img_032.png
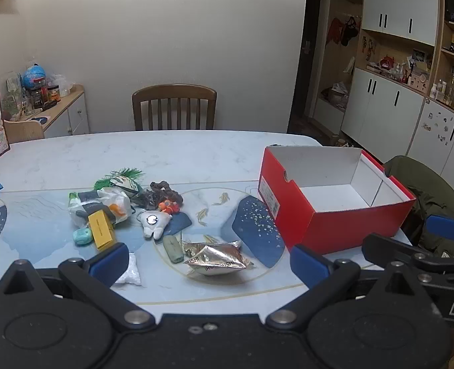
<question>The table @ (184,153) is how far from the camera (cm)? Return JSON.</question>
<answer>{"estimate_cm": 66.4}</answer>
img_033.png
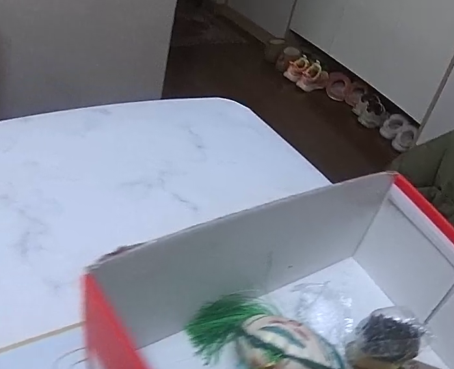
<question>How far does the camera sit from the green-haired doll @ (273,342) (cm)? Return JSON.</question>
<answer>{"estimate_cm": 27.7}</answer>
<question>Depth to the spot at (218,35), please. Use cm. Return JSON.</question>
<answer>{"estimate_cm": 280.4}</answer>
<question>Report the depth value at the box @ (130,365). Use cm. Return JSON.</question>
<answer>{"estimate_cm": 22.7}</answer>
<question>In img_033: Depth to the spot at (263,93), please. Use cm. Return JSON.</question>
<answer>{"estimate_cm": 233.7}</answer>
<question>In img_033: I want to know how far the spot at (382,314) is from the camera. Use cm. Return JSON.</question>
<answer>{"estimate_cm": 33.6}</answer>
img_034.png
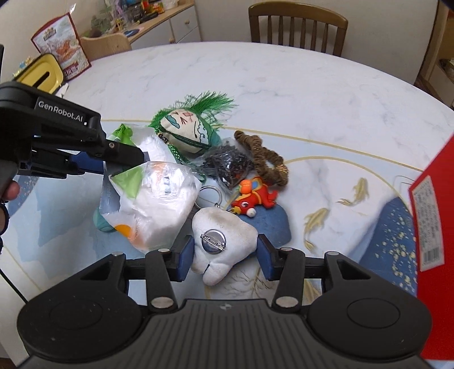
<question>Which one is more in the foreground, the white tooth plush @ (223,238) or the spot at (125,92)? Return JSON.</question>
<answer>{"estimate": "white tooth plush @ (223,238)"}</answer>
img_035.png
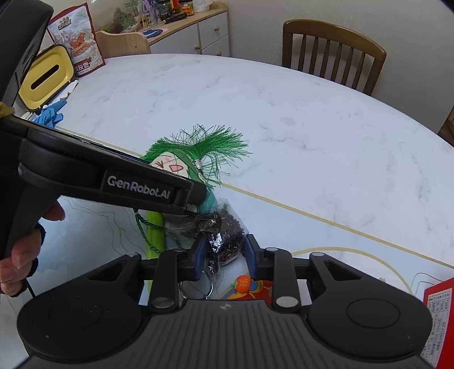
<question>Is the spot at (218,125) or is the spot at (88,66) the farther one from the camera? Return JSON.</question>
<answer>{"estimate": "spot at (88,66)"}</answer>
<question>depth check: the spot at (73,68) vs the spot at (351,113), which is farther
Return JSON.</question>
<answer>{"estimate": "spot at (73,68)"}</answer>
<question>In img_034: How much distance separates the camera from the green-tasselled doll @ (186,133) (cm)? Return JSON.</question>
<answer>{"estimate_cm": 21.6}</answer>
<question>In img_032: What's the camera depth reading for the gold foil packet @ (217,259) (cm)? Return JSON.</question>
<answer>{"estimate_cm": 33.6}</answer>
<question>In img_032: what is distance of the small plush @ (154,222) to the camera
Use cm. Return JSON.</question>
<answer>{"estimate_cm": 40.9}</answer>
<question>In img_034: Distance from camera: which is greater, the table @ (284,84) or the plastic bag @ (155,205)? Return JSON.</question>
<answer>{"estimate": "table"}</answer>
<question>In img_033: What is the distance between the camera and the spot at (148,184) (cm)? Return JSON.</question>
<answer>{"estimate_cm": 48.5}</answer>
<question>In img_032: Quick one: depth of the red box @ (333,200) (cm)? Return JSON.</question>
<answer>{"estimate_cm": 54.9}</answer>
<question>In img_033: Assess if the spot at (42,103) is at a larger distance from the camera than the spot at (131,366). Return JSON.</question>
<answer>{"estimate": true}</answer>
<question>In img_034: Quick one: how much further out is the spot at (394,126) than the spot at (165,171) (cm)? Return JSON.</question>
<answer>{"estimate_cm": 8.6}</answer>
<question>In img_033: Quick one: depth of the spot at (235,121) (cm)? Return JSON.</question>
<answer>{"estimate_cm": 61.6}</answer>
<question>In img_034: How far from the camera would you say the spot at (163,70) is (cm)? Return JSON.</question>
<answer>{"estimate_cm": 38.3}</answer>
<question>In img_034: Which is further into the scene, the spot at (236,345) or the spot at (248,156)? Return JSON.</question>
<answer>{"estimate": "spot at (248,156)"}</answer>
